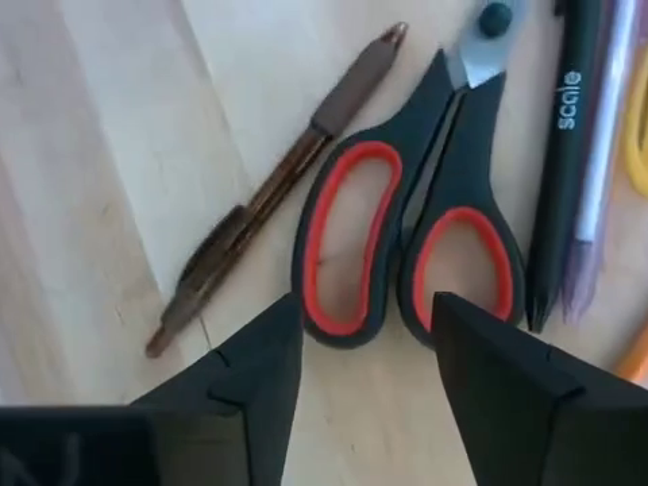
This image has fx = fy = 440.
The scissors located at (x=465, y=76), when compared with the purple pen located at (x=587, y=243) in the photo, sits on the left.
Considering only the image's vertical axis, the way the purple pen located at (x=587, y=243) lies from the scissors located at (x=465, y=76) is down.
